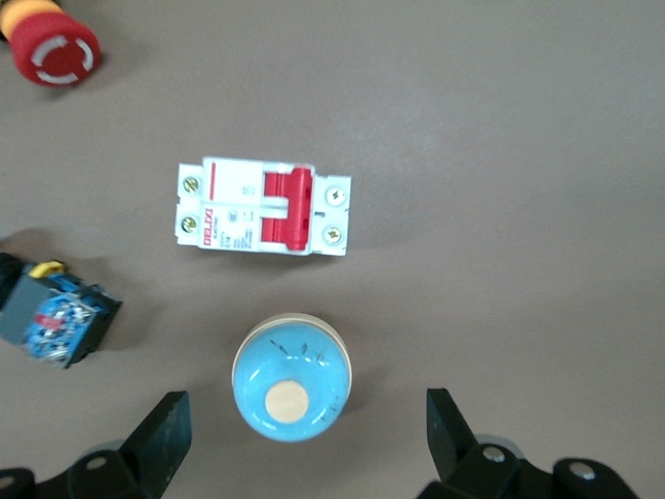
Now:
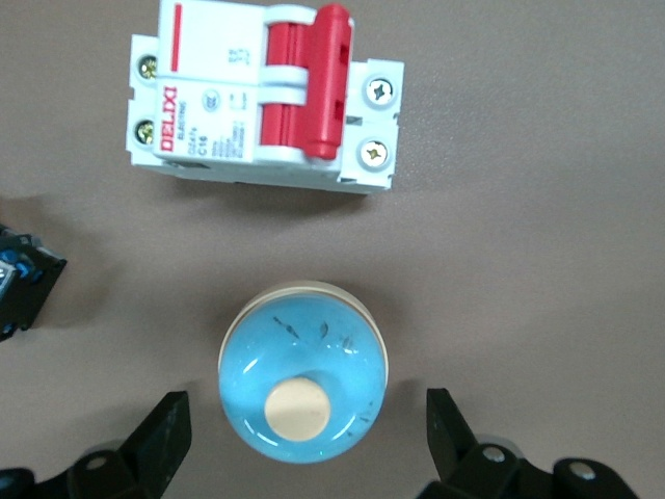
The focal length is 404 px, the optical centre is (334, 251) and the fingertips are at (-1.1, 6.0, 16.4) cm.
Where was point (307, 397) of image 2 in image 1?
[293, 393]
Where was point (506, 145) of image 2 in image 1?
[433, 213]
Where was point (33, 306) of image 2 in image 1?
[100, 335]
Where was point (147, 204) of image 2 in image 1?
[179, 261]
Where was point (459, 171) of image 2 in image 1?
[400, 233]
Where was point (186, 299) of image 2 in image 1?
[208, 327]
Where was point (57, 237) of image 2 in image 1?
[116, 285]
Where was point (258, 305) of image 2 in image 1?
[259, 331]
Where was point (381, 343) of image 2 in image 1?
[345, 355]
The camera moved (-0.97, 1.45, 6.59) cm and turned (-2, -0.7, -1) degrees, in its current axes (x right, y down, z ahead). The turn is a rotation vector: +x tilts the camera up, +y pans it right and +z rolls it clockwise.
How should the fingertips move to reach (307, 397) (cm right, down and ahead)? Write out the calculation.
Same point in image 1: (293, 393)
Lens distortion: small
Without the rotation = (293, 393) rotated by (2, 0.7, 1) degrees = (296, 377)
Shift in y = 377 - 397 = -20 px
Pixels from centre = 377 - 251 = 126 px
Depth = (focal length * move down - pixels from centre * move ahead) / shift = (404 * 1.45 - 126 * 6.59) / (-20) = (585.8 - 830.34) / (-20) = -244.54 / (-20) = 12.2 cm
Right of the camera = (x - centre x) * depth / focal length = (307 - 334) * 12.2 / 404 = -0.8 cm
Down from the camera = (y - centre y) * depth / focal length = (397 - 251) * 12.2 / 404 = 4.4 cm
Offset = (right, down, depth) - fingertips = (-0.8, 4.4, 12.2) - (-1.1, 6.0, 16.4) = (0.3, -1.6, -4.2) cm
Is that point where the fingertips would close? no
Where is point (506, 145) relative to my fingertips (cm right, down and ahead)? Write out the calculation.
Same point in image 1: (433, 213)
Lens distortion: small
Without the rotation = (433, 213) rotated by (2, 0.7, 1) degrees = (439, 200)
Shift in x = 439 - 506 = -67 px
Pixels from centre = 439 - 334 = 105 px
Depth = (focal length * move right - pixels from centre * move ahead) / shift = (404 * (-0.97) - 105 * 6.59) / (-67) = (-391.88 - 691.95) / (-67) = -1083.83 / (-67) = 16.2 cm
Right of the camera = (x - centre x) * depth / focal length = (506 - 334) * 16.2 / 404 = 6.9 cm
Down from the camera = (y - centre y) * depth / focal length = (145 - 251) * 16.2 / 404 = -4.3 cm
Offset = (right, down, depth) - fingertips = (6.9, -4.3, 16.2) - (-1.1, 6.0, 16.4) = (8.0, -10.3, -0.2) cm
Is that point where the fingertips would close? no
